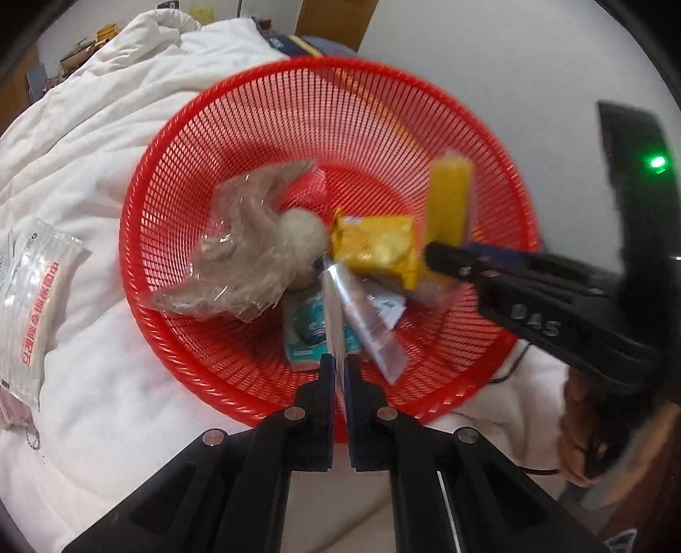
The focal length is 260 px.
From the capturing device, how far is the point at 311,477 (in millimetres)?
136

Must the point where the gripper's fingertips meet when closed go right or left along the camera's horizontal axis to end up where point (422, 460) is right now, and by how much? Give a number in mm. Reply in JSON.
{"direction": "right", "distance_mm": 22}

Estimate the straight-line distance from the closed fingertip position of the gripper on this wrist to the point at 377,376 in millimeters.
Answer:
67

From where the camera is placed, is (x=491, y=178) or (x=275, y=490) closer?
(x=275, y=490)

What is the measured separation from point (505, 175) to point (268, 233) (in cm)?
21.8

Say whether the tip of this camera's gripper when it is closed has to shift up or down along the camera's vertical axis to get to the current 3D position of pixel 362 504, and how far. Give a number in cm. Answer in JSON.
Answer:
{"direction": "down", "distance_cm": 10.8}

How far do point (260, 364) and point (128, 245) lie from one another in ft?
0.430

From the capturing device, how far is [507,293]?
8.2 cm

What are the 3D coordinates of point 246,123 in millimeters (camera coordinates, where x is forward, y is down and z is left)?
(216, -174, 93)

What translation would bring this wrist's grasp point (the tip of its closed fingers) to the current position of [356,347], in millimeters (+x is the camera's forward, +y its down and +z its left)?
(63, 6, -15)

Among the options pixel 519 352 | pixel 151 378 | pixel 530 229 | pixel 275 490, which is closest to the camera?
pixel 275 490

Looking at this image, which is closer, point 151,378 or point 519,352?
point 151,378

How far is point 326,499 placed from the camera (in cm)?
12.9

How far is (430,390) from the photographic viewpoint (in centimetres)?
15.3

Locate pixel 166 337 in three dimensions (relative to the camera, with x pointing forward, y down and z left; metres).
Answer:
(0.131, 0.027, 0.101)

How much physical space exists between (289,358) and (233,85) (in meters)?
0.253

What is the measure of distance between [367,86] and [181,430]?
0.341m

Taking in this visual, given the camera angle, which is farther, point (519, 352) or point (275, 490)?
point (519, 352)

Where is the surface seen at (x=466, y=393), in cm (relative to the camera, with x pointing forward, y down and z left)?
(14.0, 6.3, -8.1)

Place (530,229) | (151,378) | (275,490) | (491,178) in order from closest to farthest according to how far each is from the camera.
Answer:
(275,490)
(151,378)
(530,229)
(491,178)

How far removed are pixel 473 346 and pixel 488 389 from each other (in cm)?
8.7

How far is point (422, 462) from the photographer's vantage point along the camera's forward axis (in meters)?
0.054

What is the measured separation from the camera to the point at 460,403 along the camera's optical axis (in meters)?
0.140

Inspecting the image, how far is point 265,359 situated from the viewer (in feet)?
0.642

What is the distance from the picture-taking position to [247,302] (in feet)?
0.425

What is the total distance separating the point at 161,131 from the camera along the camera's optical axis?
0.496ft

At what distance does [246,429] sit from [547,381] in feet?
1.063
